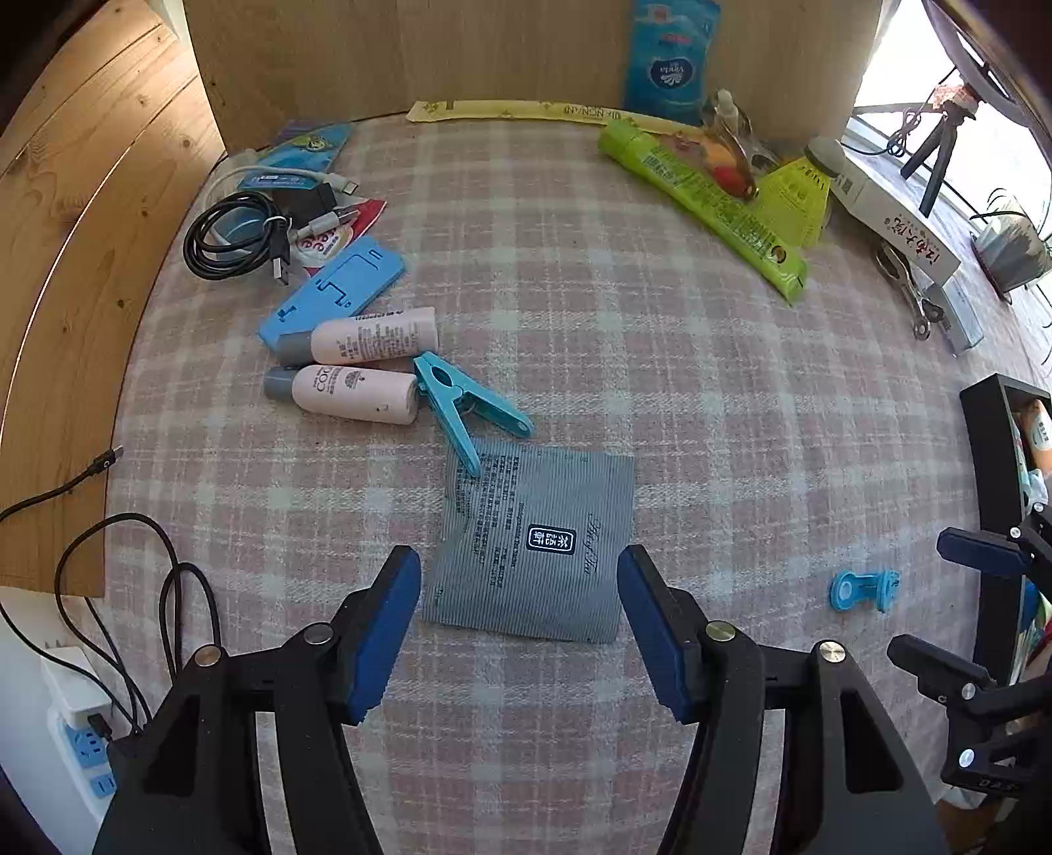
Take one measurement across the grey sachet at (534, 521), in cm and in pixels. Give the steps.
Actual size ≈ 7.3 cm
Endpoints: (518, 634), (545, 446)
Size in the image = √((545 − 518)² + (634 − 446)²) = 190 px
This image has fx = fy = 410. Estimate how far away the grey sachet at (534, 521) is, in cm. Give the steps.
Depth = focal length × actual size ÷ size in the image = 410 × 7.3 ÷ 190 = 15.8 cm
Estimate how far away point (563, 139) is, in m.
0.21
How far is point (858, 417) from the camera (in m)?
0.17
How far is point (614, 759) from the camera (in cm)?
12.6
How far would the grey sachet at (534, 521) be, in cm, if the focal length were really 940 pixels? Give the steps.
Depth = focal length × actual size ÷ size in the image = 940 × 7.3 ÷ 190 = 36.1 cm
